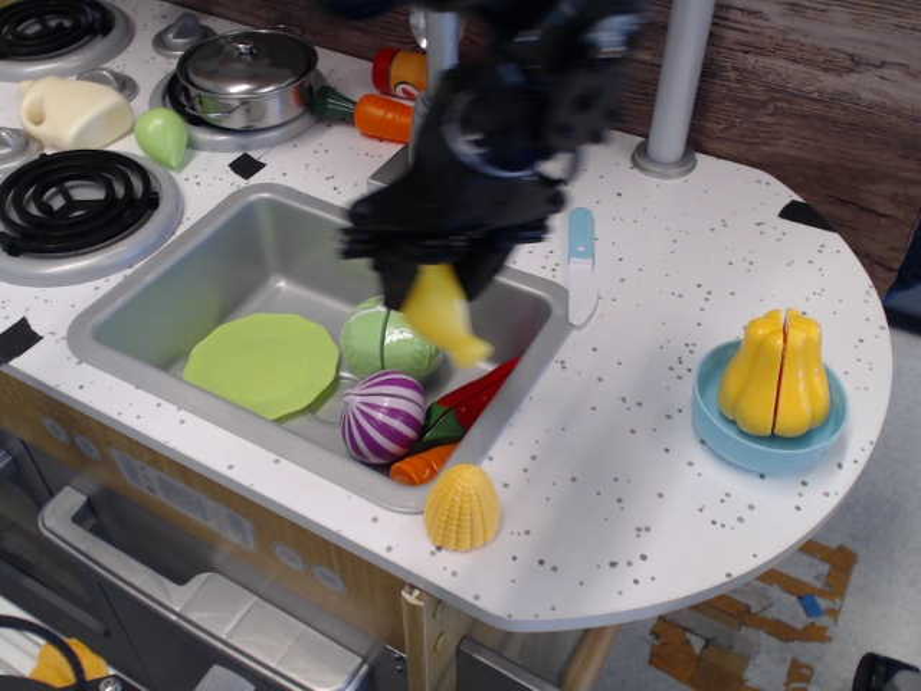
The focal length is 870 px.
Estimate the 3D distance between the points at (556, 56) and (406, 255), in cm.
12.8
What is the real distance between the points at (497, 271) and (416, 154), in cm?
6.7
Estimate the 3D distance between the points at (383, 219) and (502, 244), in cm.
6.2
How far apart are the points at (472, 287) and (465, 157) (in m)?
0.10
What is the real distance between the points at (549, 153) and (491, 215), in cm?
5.2
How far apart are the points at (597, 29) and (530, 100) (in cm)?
4.1
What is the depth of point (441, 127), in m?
0.35
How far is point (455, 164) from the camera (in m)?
0.34
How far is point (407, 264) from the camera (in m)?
0.38
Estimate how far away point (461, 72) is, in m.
0.35
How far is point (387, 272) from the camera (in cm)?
38.2
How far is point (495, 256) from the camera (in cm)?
39.5
